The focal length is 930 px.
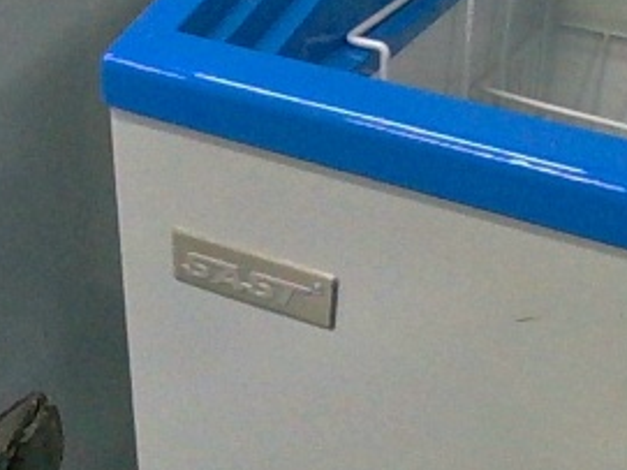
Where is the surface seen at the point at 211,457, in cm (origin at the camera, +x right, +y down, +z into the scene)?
(-4.6, 10.0, 41.8)

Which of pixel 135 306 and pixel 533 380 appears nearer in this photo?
pixel 533 380

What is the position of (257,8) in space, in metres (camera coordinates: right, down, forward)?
(-0.023, -0.094, 0.382)

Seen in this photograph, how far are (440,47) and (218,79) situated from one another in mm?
225

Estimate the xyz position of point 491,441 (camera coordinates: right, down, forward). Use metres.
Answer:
(0.066, 0.077, 0.341)

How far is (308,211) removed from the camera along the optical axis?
333mm

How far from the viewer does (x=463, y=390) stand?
33.7cm

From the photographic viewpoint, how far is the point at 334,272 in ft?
1.115

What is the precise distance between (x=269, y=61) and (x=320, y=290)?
0.283ft

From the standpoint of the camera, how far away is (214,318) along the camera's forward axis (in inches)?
14.88

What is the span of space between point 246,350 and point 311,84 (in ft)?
0.387

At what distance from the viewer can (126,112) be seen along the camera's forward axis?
0.350 meters

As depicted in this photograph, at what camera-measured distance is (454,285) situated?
318 mm

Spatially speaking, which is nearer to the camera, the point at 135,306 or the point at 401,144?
the point at 401,144

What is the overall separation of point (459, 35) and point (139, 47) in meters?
0.253

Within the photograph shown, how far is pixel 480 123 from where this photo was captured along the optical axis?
29.9 cm

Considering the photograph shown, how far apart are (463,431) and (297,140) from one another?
0.126m

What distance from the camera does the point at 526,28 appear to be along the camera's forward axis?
68.7 cm

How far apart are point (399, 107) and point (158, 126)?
0.310ft

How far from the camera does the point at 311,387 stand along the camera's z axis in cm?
37.1

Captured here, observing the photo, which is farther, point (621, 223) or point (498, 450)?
point (498, 450)
